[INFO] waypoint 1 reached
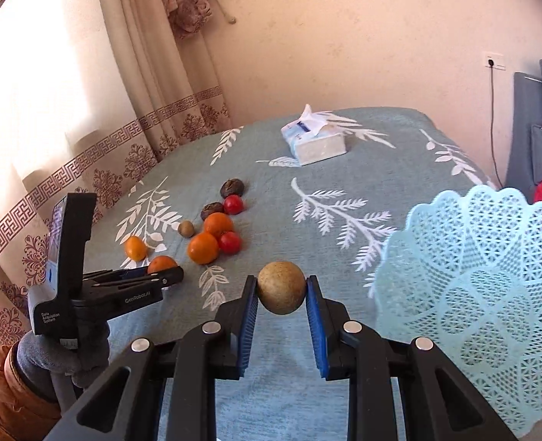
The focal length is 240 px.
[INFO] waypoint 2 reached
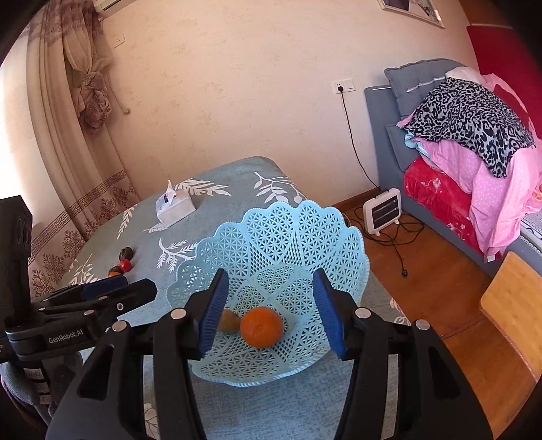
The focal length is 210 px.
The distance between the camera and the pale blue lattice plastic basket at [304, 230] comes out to 9.8 inches.
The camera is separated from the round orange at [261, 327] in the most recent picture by 6.5 inches.
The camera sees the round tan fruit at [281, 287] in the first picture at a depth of 4.3 inches.
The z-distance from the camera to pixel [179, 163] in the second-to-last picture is 24.3 inches.
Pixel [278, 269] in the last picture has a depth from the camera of 10.0 inches.
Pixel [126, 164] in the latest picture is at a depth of 42.7 inches.
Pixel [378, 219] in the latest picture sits 47.4 inches from the camera.
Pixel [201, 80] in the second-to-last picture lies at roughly 40.7 inches from the camera.
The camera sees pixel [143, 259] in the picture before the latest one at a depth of 13.1 inches.
